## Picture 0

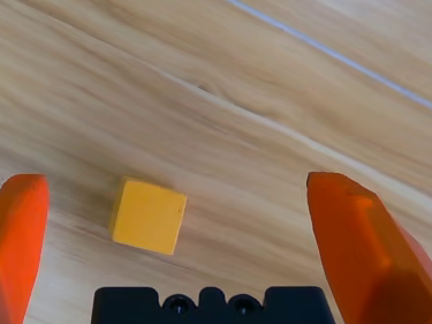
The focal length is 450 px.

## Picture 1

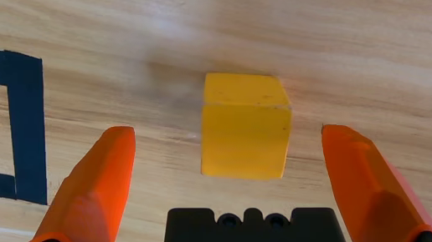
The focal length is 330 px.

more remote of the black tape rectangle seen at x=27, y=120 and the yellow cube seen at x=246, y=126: the black tape rectangle
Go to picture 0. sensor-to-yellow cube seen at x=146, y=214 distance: 27.2 centimetres
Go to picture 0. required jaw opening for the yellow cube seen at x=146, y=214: 4.2 centimetres
